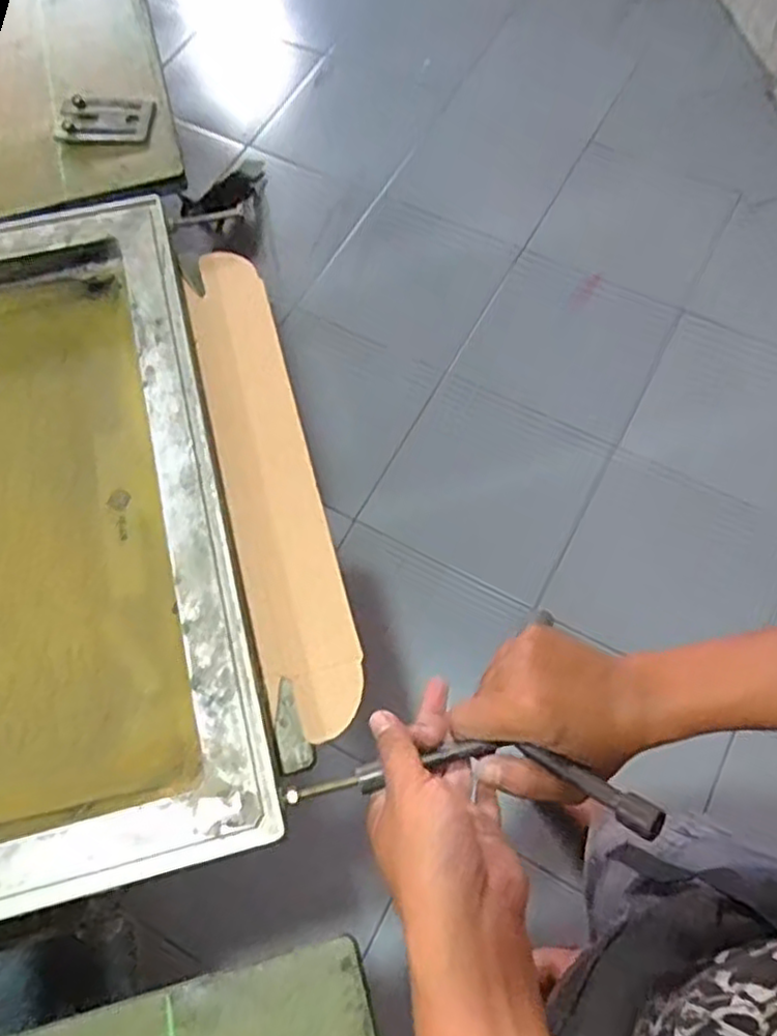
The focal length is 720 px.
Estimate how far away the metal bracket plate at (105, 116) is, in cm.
62.3
